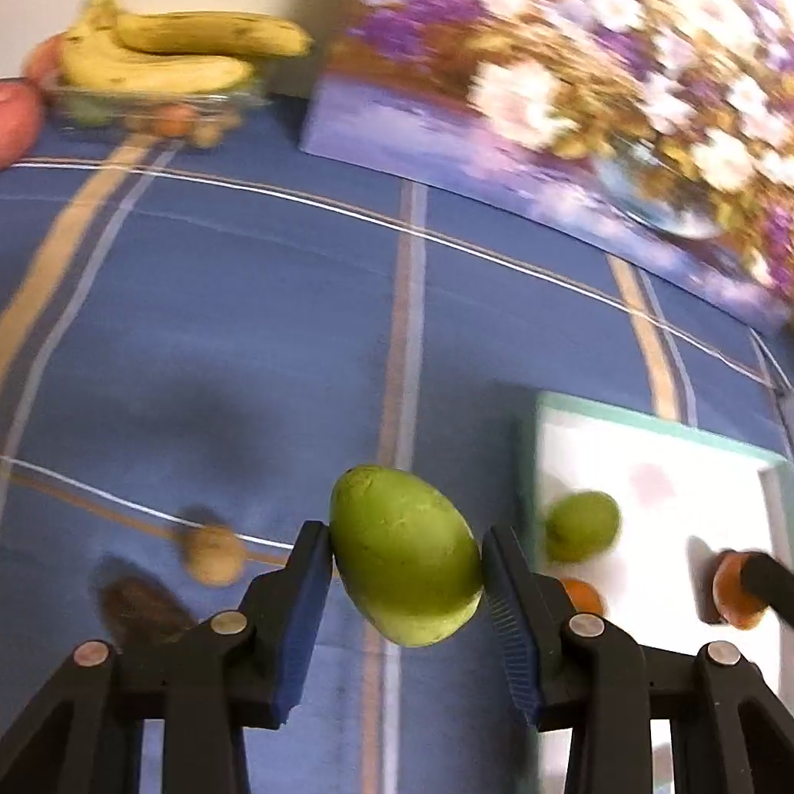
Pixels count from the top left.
**Question:** Could you estimate the x, y, z coordinates of the large green oval mango relative to the camera? I'd like them in meters, and the axes are x right, y up, z backward.
**Answer:** 0.001, -0.033, -0.104

